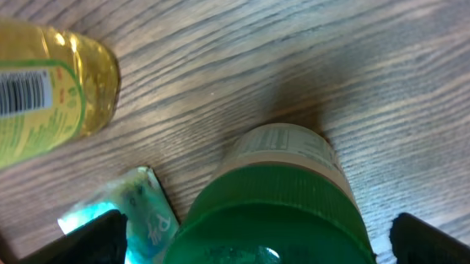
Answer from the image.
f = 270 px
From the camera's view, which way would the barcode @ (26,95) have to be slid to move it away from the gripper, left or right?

Left.

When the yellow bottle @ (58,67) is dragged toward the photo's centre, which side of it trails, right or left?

Left.

